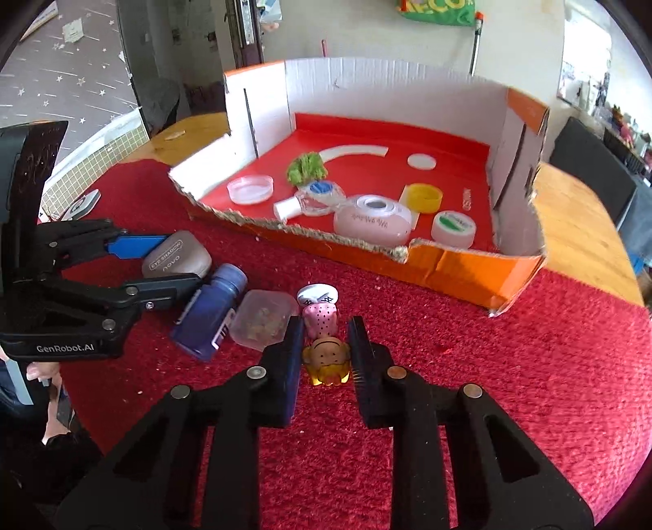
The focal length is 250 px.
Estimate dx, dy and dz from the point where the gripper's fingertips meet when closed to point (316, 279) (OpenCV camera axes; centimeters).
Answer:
(-0.6, -2.4, 3.1)

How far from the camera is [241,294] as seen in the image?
0.15 metres

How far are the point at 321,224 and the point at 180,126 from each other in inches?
22.33

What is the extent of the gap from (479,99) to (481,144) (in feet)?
0.18

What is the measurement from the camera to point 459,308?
0.452ft

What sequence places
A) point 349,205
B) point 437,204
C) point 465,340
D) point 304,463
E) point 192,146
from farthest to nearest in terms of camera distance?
point 192,146 > point 437,204 > point 349,205 > point 465,340 > point 304,463

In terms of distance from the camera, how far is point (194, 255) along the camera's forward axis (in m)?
0.15

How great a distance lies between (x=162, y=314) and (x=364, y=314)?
138 mm

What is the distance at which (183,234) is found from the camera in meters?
0.16

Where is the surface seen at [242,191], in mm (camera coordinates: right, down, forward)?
(-72, -61, 209)

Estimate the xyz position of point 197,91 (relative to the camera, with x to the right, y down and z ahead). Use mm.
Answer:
(-2174, -2883, 3204)

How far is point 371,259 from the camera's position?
0.14m

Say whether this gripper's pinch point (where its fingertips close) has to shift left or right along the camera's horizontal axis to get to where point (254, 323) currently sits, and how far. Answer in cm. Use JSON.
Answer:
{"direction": "left", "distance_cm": 3.8}

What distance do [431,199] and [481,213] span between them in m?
0.05

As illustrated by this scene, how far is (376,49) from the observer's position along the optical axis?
2.938 feet

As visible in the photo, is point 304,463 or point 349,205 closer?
point 304,463

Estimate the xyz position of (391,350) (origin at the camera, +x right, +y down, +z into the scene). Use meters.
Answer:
(0.037, 0.049, 0.126)

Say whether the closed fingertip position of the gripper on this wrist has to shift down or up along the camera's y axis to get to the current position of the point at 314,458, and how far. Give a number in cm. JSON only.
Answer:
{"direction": "down", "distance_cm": 5.8}

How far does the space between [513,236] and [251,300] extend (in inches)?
6.98

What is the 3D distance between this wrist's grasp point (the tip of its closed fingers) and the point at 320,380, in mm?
33

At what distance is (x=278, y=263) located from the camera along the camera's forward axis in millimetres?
172

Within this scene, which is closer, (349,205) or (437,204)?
(349,205)

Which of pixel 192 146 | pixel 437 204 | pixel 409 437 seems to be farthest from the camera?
pixel 192 146

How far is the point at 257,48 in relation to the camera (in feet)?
2.17

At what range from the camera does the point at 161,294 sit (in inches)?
4.66

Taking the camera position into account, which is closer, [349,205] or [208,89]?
[349,205]

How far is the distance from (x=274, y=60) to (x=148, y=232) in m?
1.50
